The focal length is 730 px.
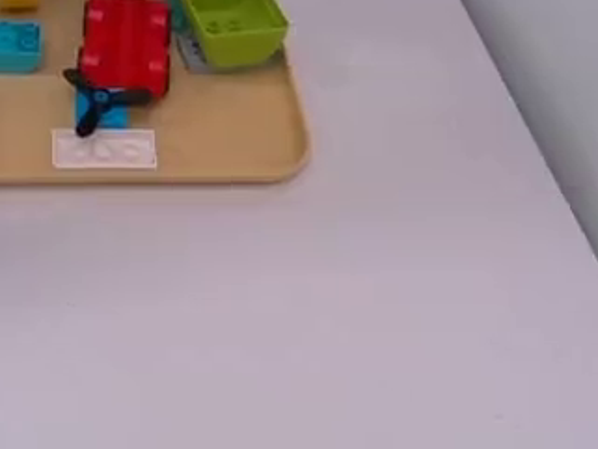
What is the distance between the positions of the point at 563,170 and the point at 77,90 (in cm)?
36.5

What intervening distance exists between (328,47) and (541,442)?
332 millimetres

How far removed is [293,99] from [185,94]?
7.7cm

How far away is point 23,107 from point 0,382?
0.644 ft

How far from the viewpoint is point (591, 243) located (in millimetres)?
552

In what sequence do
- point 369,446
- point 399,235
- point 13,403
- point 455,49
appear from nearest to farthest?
1. point 13,403
2. point 369,446
3. point 399,235
4. point 455,49

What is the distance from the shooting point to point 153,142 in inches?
18.30

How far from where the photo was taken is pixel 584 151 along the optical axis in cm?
55.8

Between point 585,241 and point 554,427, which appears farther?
point 585,241

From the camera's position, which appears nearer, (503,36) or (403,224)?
(403,224)

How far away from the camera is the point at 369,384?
1.354 ft

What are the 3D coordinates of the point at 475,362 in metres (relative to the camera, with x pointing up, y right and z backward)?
(-0.082, 0.104, -0.438)

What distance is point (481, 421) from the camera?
41.4 cm

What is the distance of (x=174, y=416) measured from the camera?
1.228 feet

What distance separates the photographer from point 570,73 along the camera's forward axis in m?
0.570

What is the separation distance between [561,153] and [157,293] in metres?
0.340

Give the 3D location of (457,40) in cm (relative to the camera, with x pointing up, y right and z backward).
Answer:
(15.3, 13.1, -63.0)

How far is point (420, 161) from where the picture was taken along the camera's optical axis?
0.531 m

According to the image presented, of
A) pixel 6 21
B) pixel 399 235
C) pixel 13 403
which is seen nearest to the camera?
pixel 13 403

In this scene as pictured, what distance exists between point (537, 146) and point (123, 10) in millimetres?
322

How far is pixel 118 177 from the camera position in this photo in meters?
0.449

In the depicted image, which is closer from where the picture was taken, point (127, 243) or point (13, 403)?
point (13, 403)

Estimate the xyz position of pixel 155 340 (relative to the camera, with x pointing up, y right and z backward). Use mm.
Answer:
(-64, -80, -399)
